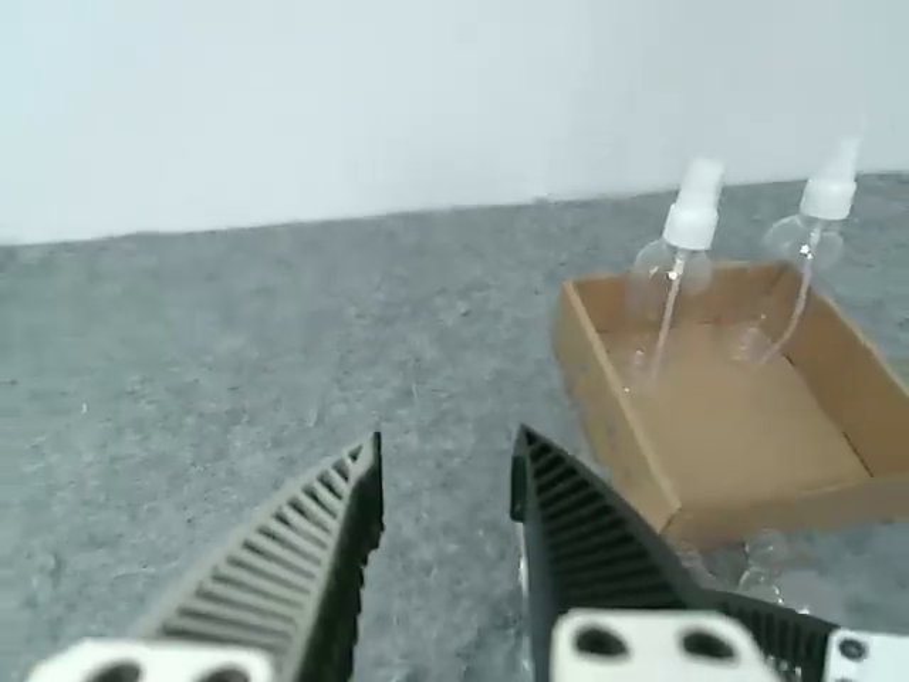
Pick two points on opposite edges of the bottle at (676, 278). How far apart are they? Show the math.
Physical span ≈ 3.9 cm
Opposite edges: (636, 257), (702, 293)
Apparent span = √((702 - 636)² + (293 - 257)²) = 75 px
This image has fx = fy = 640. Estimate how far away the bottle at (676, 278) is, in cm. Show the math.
Distance from the camera = focal length × physical span / apparent span = 640 × 3.9 / 75 = 33.3 cm
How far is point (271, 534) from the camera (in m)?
0.097
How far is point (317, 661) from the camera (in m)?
0.080
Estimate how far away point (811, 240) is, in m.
0.351
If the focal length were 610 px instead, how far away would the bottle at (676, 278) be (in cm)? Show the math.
Distance from the camera = focal length × physical span / apparent span = 610 × 3.9 / 75 = 31.7 cm
